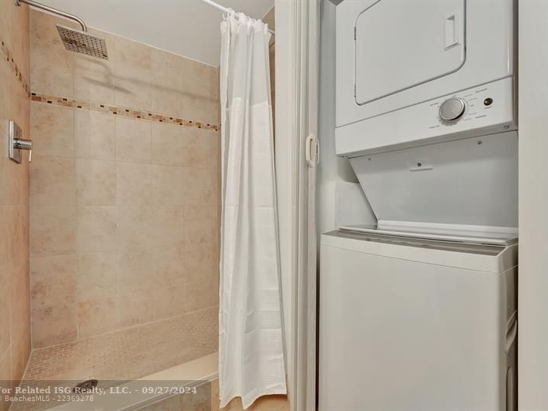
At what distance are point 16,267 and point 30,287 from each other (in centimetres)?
44

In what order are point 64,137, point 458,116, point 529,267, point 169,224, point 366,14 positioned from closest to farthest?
point 529,267, point 458,116, point 366,14, point 64,137, point 169,224

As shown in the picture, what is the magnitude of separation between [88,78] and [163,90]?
0.48 metres

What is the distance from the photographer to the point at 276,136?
46.0 inches

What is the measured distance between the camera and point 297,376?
106 centimetres

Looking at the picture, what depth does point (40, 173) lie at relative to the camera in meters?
1.51

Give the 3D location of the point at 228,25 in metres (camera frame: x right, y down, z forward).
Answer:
(-0.22, -0.83, 1.18)

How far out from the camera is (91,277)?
1682 millimetres

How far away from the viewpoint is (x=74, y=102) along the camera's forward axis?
1.60 metres

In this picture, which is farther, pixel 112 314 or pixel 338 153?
pixel 112 314

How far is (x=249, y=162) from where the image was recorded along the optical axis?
118 cm

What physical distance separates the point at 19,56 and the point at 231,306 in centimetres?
165

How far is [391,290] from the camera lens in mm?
756

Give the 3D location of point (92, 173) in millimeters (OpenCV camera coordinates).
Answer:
(-1228, -218, 1672)

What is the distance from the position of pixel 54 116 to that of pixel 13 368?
1.38m

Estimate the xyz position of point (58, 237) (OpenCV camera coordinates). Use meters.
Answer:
(-1.38, 0.20, 1.57)

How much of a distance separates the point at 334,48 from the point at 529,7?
30.4 inches

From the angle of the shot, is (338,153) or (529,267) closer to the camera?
(529,267)

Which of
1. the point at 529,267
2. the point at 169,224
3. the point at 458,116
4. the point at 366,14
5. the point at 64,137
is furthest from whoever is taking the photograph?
the point at 169,224

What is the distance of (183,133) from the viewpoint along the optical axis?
2040mm

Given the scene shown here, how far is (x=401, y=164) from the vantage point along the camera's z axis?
983 mm

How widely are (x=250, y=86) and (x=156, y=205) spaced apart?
121 centimetres

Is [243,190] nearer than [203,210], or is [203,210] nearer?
[243,190]
